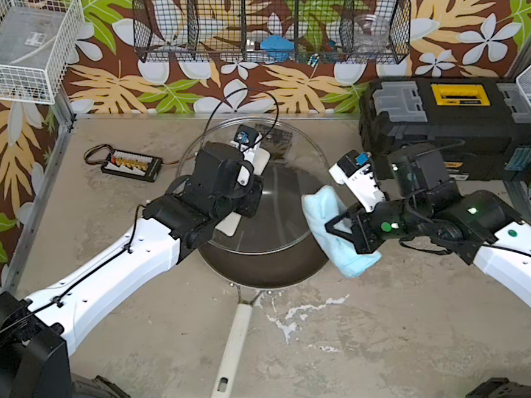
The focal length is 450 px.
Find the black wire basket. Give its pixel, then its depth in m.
(246, 12), 0.991 m
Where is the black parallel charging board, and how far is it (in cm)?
(121, 162), 110.8 cm
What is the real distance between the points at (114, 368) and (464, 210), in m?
0.675
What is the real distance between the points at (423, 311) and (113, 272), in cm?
66.3
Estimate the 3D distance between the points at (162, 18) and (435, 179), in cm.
69.6
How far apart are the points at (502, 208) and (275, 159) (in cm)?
64.3
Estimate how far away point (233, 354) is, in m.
0.735
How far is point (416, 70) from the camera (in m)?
1.159
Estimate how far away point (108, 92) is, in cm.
121.6
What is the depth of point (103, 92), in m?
1.216
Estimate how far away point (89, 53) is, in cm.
110.9
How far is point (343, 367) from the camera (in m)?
0.831
